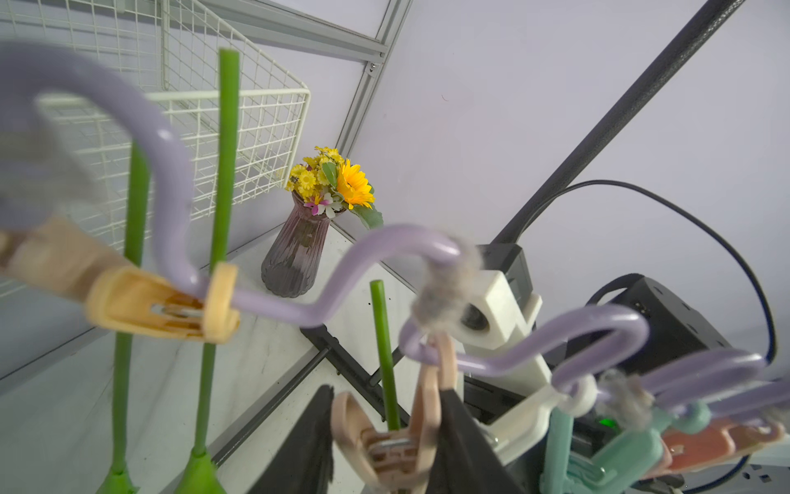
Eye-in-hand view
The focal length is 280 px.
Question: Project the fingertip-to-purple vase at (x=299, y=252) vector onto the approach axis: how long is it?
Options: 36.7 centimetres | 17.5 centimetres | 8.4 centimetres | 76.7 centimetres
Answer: 36.7 centimetres

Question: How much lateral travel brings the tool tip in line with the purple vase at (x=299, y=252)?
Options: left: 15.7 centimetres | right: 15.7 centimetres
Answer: left: 15.7 centimetres

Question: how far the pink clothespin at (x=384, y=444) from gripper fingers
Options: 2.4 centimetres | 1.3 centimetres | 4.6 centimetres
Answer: 1.3 centimetres

